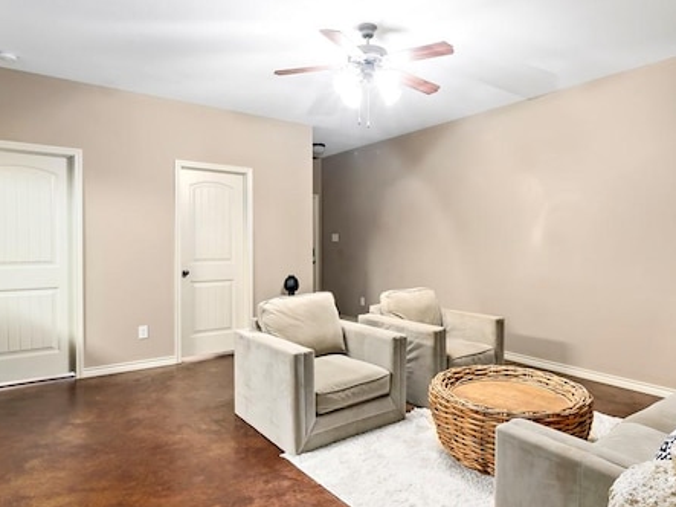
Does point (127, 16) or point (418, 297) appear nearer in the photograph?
point (127, 16)

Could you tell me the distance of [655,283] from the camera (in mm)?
3464

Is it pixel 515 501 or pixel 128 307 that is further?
pixel 128 307

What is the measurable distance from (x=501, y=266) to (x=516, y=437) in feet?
11.2

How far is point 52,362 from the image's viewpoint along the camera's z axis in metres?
4.21

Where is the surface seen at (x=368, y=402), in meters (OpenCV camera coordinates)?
(0.19, 0.89, 2.84)

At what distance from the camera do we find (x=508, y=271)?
454cm

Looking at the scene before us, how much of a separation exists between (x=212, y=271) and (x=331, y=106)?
205 cm

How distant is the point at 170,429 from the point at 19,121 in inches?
108

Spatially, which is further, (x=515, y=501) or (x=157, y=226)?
(x=157, y=226)

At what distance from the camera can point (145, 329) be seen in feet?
14.8

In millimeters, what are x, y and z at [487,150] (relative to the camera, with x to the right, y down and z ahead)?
(1545, -1060, 4716)

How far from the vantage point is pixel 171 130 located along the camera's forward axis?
4567 mm

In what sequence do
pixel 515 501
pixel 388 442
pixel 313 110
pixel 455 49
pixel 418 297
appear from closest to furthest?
pixel 515 501
pixel 388 442
pixel 455 49
pixel 418 297
pixel 313 110

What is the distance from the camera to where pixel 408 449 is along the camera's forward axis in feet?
8.55

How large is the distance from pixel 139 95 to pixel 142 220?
1.13 m

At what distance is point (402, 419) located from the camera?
118 inches

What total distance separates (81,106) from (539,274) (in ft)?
14.1

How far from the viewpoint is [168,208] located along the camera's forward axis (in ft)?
15.0

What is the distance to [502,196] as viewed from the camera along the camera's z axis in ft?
15.0

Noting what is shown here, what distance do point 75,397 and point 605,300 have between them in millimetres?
4244

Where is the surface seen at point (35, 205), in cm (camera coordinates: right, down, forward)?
(-246, -40, 409)

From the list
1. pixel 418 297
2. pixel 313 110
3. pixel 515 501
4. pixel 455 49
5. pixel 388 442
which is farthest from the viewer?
pixel 313 110
